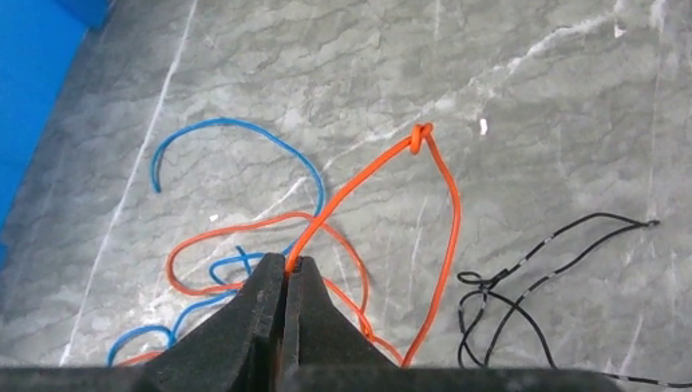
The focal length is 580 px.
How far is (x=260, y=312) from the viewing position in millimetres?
100

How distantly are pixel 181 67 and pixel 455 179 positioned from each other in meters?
0.147

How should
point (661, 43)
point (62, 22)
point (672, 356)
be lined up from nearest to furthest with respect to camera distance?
point (672, 356), point (661, 43), point (62, 22)

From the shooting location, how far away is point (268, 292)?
111 millimetres

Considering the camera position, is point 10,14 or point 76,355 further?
point 76,355

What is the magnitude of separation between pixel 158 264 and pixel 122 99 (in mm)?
88

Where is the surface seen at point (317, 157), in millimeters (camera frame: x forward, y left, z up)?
(269, 13, 18)

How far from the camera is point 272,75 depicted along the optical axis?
0.281m

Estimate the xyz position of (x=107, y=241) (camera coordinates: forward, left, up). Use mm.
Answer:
(277, 117, -22)

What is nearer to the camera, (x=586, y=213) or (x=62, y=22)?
(x=586, y=213)

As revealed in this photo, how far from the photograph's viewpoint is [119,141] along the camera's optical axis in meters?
0.286

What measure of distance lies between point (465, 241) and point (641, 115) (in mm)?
91

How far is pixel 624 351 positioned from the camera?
23.5 cm

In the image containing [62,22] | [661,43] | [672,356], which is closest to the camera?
[672,356]

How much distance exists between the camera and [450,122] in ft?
0.864

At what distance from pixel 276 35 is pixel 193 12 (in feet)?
0.157

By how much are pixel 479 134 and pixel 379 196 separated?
0.052 m

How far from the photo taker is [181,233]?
0.272 metres

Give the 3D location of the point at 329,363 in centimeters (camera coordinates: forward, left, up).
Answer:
(7.9, 0.2, -2.3)

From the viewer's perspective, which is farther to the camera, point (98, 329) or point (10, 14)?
point (98, 329)

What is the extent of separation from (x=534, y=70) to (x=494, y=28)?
0.088 ft

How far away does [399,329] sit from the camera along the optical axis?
9.81 inches

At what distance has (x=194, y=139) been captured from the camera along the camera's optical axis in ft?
0.920
